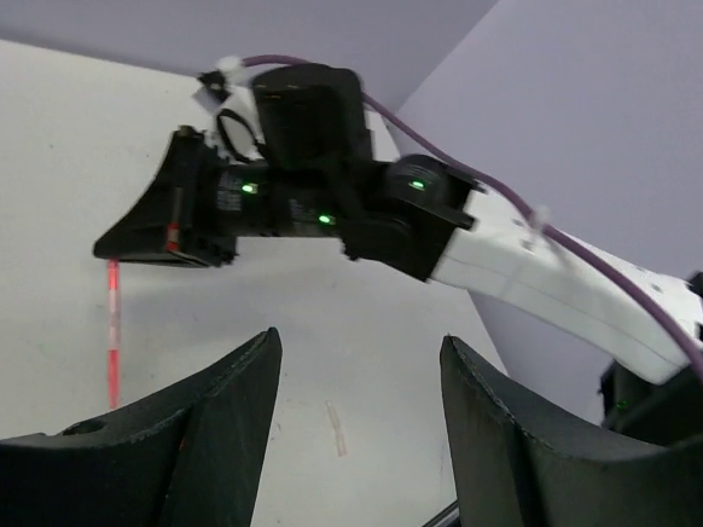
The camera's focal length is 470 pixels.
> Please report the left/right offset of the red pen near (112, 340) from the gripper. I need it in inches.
left 10.3
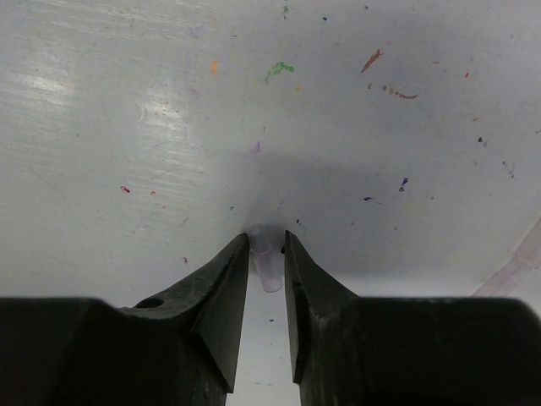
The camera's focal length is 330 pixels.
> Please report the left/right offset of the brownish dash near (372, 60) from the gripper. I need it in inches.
right 1.5
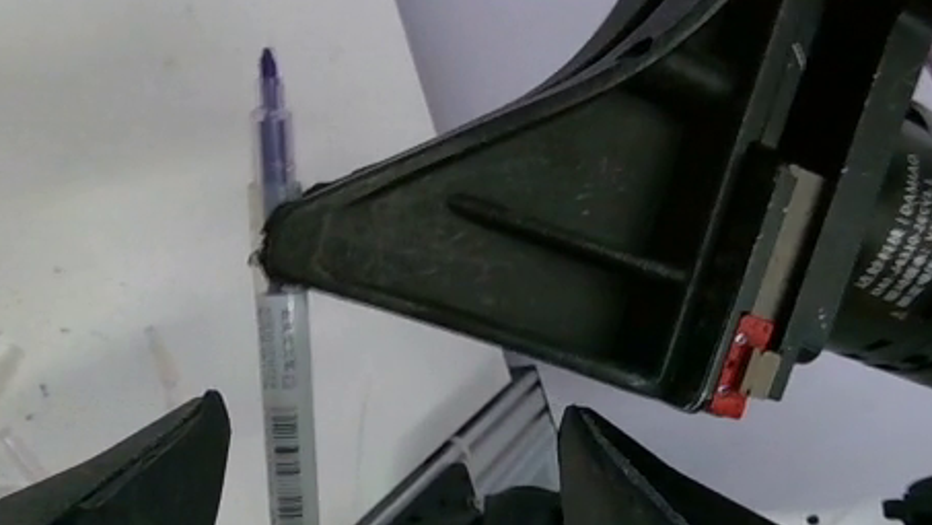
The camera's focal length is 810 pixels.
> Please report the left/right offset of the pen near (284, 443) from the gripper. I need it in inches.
left 0.8
